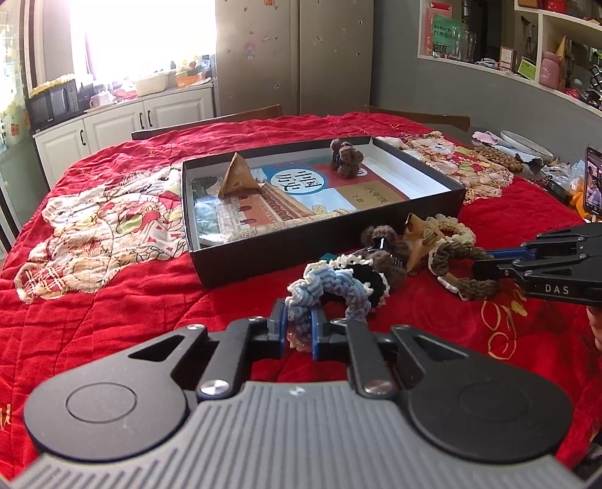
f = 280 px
Q1. How much is the distance from the spot at pixel (x=516, y=219) to the spot at pixel (x=440, y=106)?
(1) 21.3 cm
(2) 63.6 cm
(3) 110.0 cm
(4) 36.8 cm
A1. 3

Q2. depth of the spot at pixel (x=306, y=35)
(1) 56.1 cm
(2) 122.5 cm
(3) 25.7 cm
A2. 2

Q3. Which is the more faraway one, the spot at pixel (x=217, y=299) or the spot at pixel (x=423, y=32)?
(1) the spot at pixel (x=423, y=32)
(2) the spot at pixel (x=217, y=299)
A3. 1

